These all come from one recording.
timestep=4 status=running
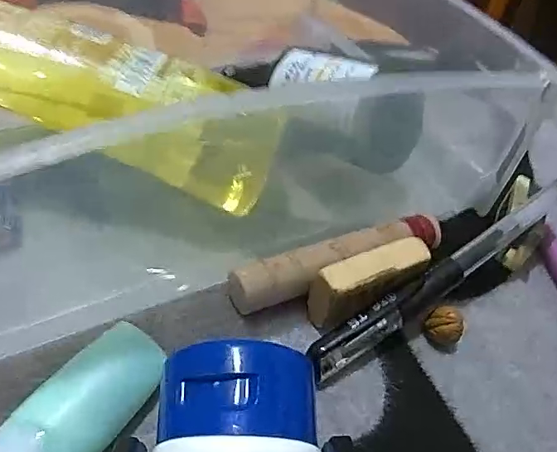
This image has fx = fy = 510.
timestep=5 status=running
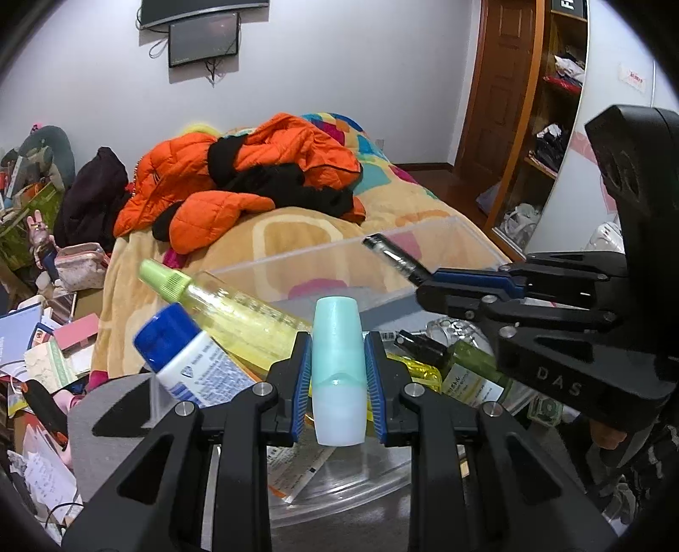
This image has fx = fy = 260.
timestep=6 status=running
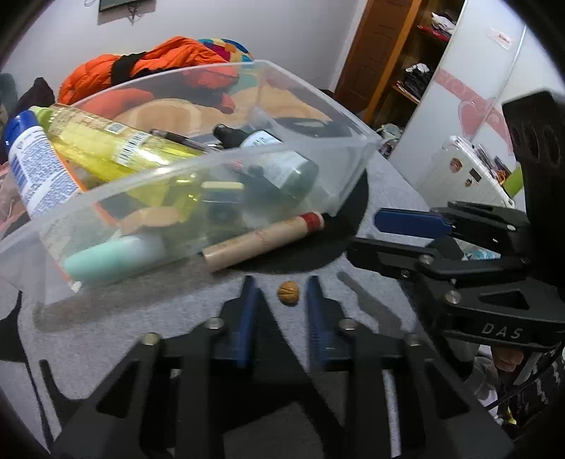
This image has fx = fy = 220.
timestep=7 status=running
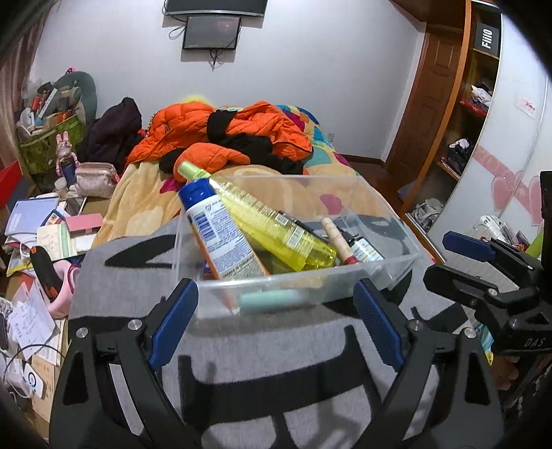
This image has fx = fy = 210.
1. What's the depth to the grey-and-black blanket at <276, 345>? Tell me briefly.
Around 18.3 cm.
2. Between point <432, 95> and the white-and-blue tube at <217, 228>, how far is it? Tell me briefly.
Approximately 238.9 cm.
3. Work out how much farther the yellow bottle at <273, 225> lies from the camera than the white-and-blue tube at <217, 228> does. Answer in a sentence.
Depth difference is 3.1 cm.
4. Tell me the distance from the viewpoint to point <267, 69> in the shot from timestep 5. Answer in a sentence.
It's about 114.1 cm away.
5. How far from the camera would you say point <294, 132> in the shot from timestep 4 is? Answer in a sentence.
The depth is 12.8 cm.
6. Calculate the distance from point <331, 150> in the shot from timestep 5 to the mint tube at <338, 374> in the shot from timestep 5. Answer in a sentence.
It's about 75.0 cm.
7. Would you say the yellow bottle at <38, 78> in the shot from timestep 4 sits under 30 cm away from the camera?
Yes
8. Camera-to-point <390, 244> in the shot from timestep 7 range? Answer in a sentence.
Point <390, 244> in the shot from timestep 7 sits about 25.1 cm away.
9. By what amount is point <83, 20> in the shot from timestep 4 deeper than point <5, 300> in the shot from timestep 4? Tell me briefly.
9.9 cm, approximately.
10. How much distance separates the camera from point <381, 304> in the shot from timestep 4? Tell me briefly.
15.6 cm or so.
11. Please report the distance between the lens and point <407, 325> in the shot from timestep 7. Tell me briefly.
6.6 cm or so.
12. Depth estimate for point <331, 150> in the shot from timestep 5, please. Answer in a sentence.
The camera is 72.4 cm from point <331, 150> in the shot from timestep 5.
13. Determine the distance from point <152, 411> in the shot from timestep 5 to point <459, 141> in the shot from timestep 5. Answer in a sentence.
They're about 260.1 cm apart.
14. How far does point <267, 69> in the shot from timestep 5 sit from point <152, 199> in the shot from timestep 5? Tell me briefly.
Looks like 121.8 cm.
